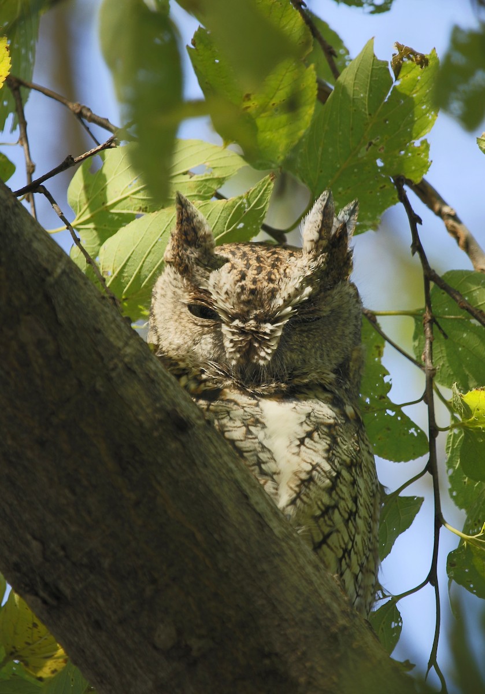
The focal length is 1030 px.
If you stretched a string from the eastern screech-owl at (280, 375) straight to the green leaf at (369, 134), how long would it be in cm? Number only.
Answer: 9.4
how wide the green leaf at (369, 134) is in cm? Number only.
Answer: 4.5
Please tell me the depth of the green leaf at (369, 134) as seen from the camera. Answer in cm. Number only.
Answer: 37.2
